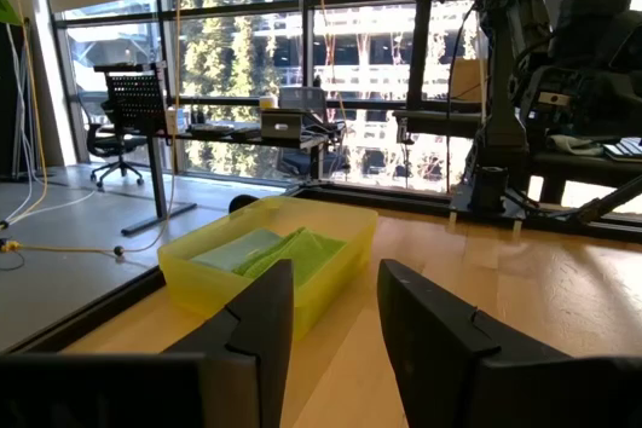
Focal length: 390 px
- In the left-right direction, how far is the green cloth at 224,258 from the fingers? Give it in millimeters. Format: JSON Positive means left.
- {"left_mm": 111}
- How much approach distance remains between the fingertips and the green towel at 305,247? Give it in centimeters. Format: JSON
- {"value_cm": 36.5}
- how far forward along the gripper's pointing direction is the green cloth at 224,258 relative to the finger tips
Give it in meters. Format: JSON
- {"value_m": 0.354}
